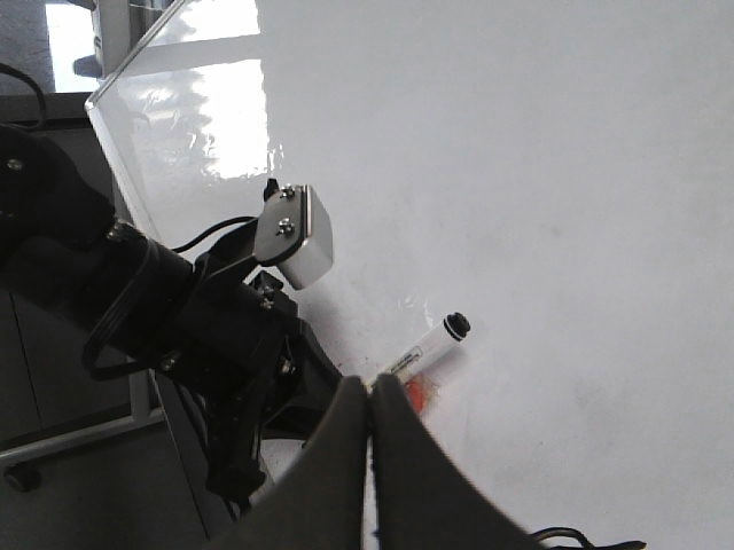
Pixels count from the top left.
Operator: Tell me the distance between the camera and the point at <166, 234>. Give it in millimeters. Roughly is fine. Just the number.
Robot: 555
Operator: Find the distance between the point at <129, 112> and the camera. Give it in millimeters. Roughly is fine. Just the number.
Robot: 700
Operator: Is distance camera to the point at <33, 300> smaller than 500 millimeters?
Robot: yes
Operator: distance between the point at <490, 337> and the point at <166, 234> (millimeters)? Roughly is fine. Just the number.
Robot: 360
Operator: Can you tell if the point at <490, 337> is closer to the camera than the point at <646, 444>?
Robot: no
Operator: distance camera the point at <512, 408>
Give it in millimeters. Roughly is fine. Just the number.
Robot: 307
